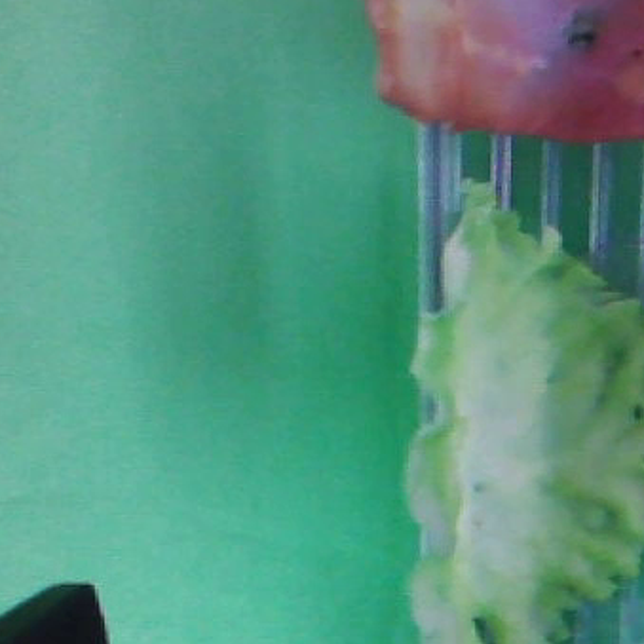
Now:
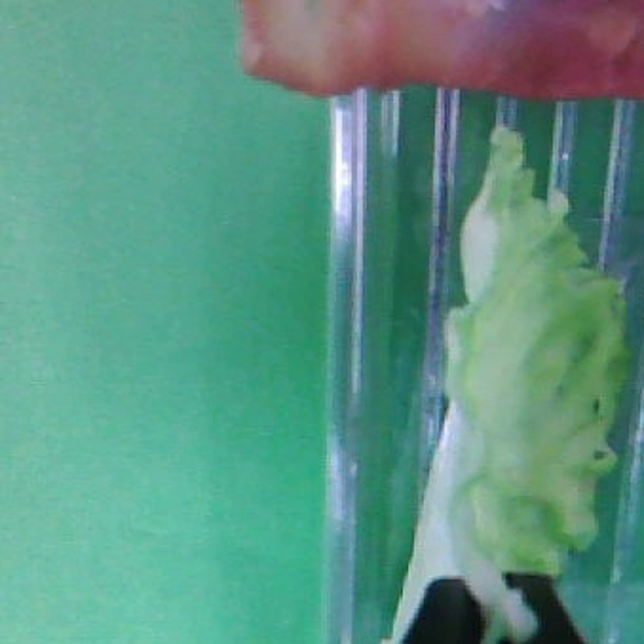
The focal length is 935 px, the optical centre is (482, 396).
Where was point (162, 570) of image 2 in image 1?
[261, 572]
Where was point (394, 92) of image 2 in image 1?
[458, 137]
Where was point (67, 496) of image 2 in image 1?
[182, 504]
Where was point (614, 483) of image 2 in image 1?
out of view
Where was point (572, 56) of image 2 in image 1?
[608, 109]
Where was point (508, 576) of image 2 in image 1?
moved
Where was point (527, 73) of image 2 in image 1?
[570, 124]
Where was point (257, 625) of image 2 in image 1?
[344, 625]
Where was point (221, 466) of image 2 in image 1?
[314, 475]
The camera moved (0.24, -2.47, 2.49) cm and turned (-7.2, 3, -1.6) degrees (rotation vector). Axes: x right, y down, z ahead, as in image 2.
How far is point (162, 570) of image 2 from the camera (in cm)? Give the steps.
In image 1: (261, 572)
Lens distortion: small
With the camera's turn undone = (261, 572) rotated by (7.2, -3, 1.6) degrees = (209, 447)
Disparity in y = 447 − 570 = -123 px
Pixels from centre = 447 − 396 = 51 px
Depth = (focal length × move down − pixels from centre × move ahead) / disparity = (935 × (-2.47) − 51 × 2.49) / (-123) = (-2309.45 − 126.99) / (-123) = -2436.44 / (-123) = 19.8 cm
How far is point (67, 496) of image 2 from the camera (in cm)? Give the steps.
In image 1: (182, 504)
Lens distortion: small
With the camera's turn undone = (182, 504) rotated by (7.2, -3, 1.6) degrees = (128, 378)
Disparity in y = 378 − 496 = -118 px
Pixels from centre = 378 − 396 = -18 px
Depth = (focal length × move down − pixels from centre × move ahead) / disparity = (935 × (-2.47) − (-18) × 2.49) / (-118) = (-2309.45 − (-44.82)) / (-118) = -2264.63 / (-118) = 19.2 cm
